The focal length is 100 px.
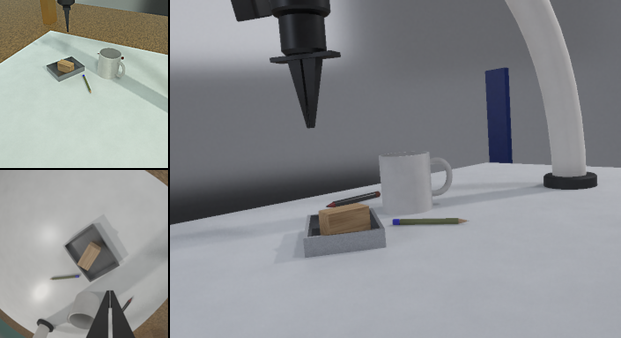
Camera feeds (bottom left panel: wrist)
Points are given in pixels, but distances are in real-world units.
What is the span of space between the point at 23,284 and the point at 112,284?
13.27 inches

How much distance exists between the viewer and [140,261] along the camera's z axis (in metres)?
0.245

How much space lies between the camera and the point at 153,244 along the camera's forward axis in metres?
0.225

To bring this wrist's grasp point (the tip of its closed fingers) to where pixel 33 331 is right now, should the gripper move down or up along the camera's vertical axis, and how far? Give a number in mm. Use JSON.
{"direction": "down", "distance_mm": 437}

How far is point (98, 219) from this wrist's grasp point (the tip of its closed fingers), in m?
0.172

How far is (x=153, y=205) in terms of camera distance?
19.6cm

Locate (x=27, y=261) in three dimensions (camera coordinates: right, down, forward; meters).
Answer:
(-0.195, 0.025, 0.321)

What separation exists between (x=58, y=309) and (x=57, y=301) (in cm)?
4.2

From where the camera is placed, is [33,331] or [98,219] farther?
[33,331]

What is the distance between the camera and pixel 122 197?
21.0 centimetres

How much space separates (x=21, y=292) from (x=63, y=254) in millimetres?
296

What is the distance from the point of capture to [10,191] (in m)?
0.265

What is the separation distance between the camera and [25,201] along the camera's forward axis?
26.4cm

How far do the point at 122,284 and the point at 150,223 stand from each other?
18.5 centimetres

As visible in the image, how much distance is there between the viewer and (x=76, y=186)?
225mm

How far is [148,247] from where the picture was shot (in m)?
0.230

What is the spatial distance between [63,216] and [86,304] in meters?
0.233

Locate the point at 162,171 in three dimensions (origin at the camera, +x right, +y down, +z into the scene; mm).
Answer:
(901, -1074, 723)

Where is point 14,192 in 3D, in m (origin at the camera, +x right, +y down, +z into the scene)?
(-0.256, -0.203, 0.264)

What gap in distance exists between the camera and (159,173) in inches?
29.54

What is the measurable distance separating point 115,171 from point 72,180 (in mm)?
113
